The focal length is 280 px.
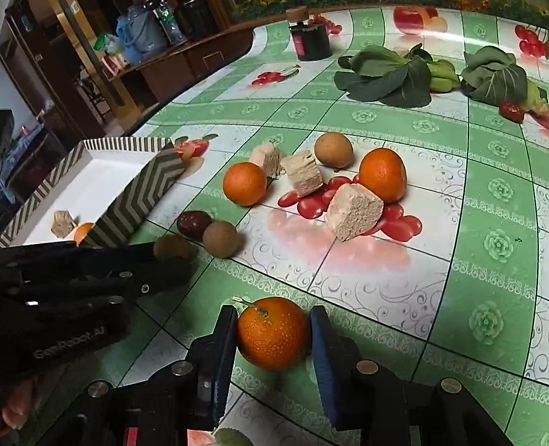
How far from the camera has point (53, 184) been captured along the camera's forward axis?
0.309m

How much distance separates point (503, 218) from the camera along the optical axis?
5.24 inches

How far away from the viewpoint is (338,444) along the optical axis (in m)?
0.090

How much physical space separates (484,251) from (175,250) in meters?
0.187

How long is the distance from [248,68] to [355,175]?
14.56 inches

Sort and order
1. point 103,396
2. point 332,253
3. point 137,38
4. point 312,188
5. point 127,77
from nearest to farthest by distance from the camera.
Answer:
point 103,396
point 332,253
point 312,188
point 137,38
point 127,77

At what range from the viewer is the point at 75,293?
0.100 m

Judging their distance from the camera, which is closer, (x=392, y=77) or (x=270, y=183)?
(x=270, y=183)

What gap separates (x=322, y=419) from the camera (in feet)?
0.326

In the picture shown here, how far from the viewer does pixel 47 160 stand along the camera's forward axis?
9.374 ft

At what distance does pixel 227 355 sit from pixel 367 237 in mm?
104

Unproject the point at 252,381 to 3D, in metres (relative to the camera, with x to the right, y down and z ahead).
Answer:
(-0.010, 0.076, 0.120)

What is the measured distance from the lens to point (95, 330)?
8.7 centimetres

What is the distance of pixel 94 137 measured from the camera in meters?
3.081

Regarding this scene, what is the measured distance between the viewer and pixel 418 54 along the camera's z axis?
0.245m

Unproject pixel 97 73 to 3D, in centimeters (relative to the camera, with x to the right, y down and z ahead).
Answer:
(-136.5, -121.0, 166.6)

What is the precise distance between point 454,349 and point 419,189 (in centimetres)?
10.3

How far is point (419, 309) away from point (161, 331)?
145 millimetres

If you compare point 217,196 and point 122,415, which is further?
point 217,196

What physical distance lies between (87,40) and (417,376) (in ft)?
7.857

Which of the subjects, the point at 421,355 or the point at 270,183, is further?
the point at 270,183

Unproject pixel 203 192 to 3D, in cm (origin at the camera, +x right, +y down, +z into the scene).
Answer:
(-5.9, -2.6, 22.9)

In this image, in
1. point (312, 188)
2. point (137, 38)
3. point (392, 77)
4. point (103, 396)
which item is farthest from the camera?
point (137, 38)
